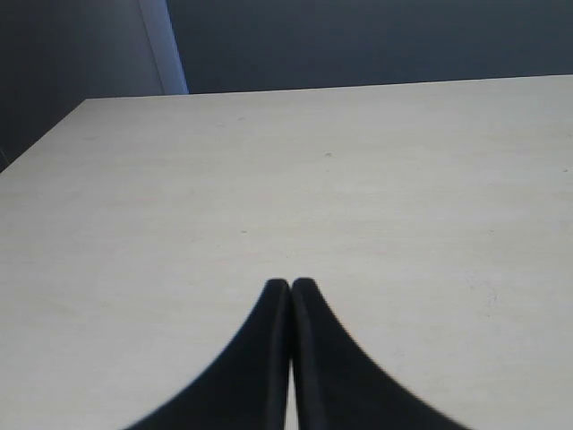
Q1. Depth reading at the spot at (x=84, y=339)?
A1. 0.33m

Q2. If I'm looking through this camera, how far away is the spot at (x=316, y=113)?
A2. 0.61m

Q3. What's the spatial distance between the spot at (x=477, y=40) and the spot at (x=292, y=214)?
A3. 0.66m

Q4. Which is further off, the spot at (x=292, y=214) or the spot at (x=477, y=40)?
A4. The spot at (x=477, y=40)

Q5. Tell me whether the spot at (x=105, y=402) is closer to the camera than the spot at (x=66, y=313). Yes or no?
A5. Yes

